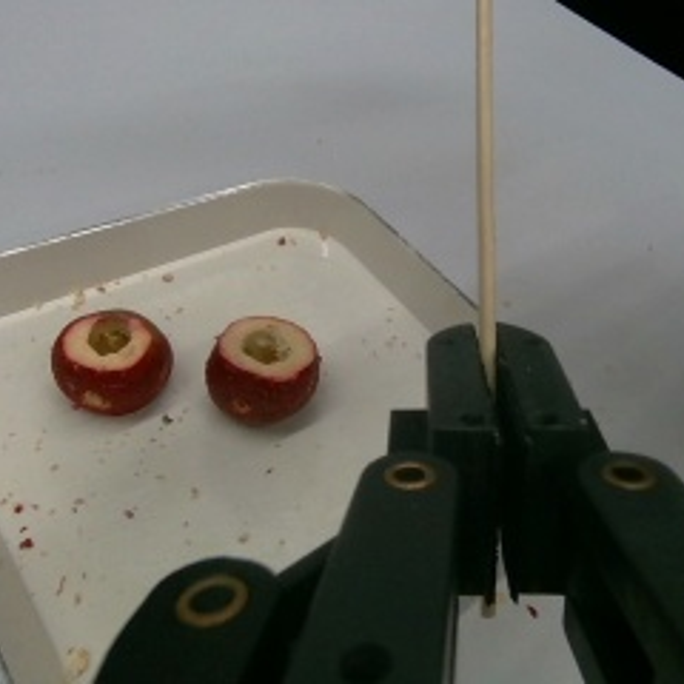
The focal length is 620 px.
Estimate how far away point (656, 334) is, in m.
0.247
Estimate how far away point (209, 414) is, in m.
0.175
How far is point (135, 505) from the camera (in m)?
0.154
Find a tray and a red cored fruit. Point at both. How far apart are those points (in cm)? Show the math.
Tray: pixel (81, 500), depth ≈ 15.2 cm
Red cored fruit: pixel (109, 357), depth ≈ 16.0 cm
Difference across the image ≈ 3.5 cm
Depth difference = 16.0 - 15.2 = 0.8 cm
Total distance = sqrt(difference across the image^2 + depth difference^2) = sqrt(3.5^2 + 0.8^2) = 3.6 cm
